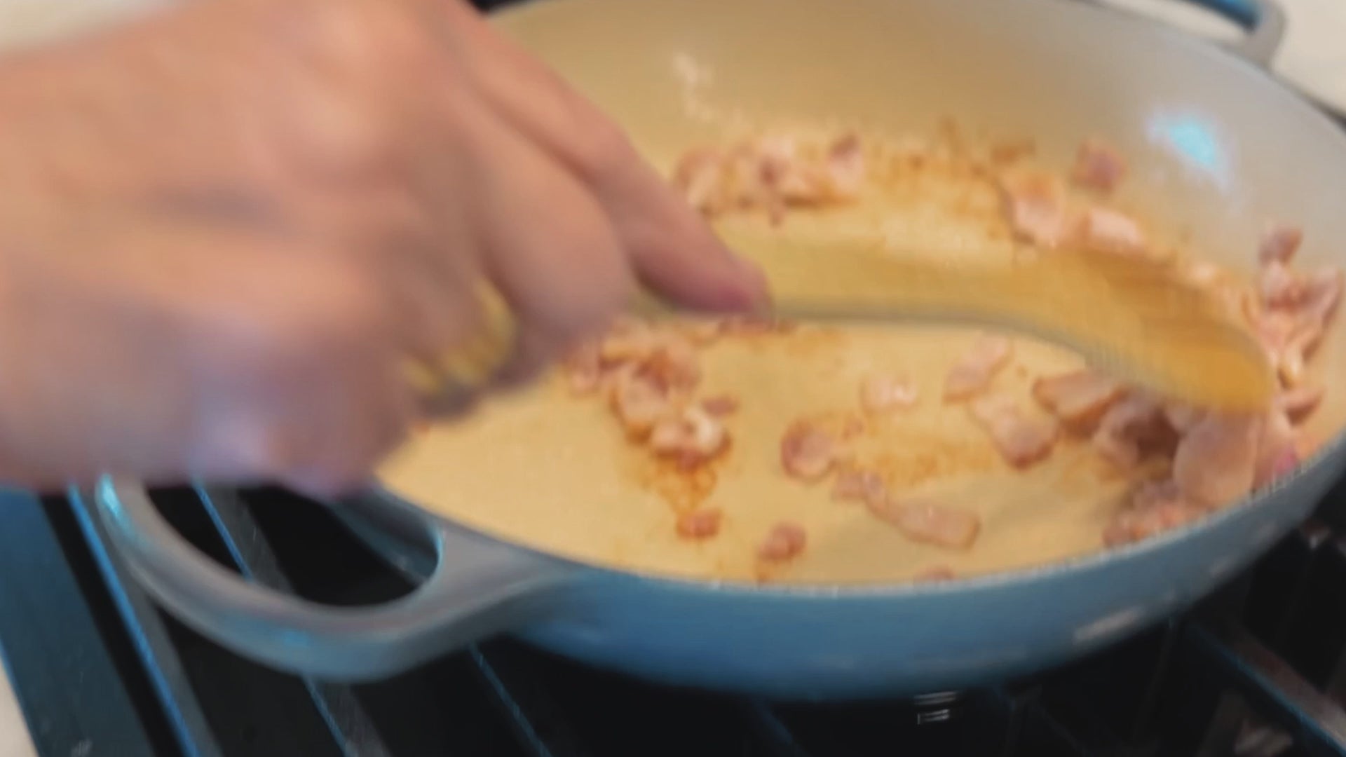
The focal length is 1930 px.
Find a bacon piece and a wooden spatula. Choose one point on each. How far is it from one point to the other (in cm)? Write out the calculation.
Bacon piece: at (930, 521), depth ≈ 58.3 cm
Wooden spatula: at (1032, 302), depth ≈ 56.4 cm
Offset across the image ≈ 7.1 cm
Depth offset = 58.3 − 56.4 = 1.9 cm
Total distance = √(offset across the image² + depth offset²) = √(7.1² + 1.9²) = 7.3 cm
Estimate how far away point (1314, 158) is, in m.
0.623
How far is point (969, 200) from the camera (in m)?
0.709
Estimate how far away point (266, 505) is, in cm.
54.4
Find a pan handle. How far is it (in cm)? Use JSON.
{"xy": [324, 631], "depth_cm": 42.7}
